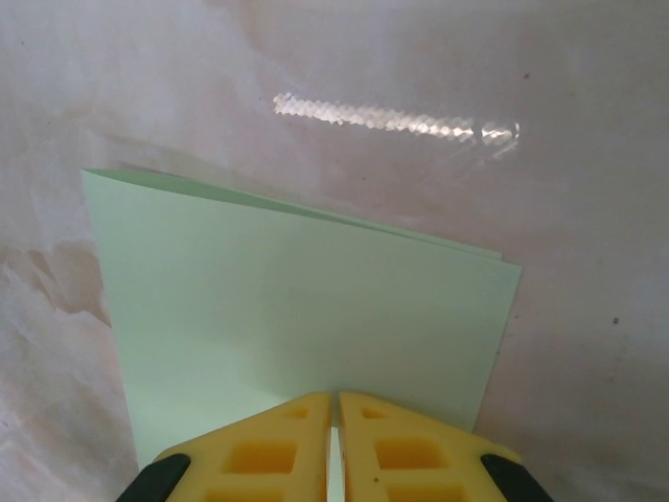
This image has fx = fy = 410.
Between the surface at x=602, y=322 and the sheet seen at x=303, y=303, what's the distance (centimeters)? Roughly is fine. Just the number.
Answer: 5
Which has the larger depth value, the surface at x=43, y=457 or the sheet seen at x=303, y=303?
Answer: surface at x=43, y=457
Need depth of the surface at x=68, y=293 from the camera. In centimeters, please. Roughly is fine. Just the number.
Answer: 13
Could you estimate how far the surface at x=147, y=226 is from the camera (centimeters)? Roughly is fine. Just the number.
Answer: 10
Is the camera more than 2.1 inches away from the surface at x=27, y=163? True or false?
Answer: True
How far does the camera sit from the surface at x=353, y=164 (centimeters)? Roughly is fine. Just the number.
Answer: 7
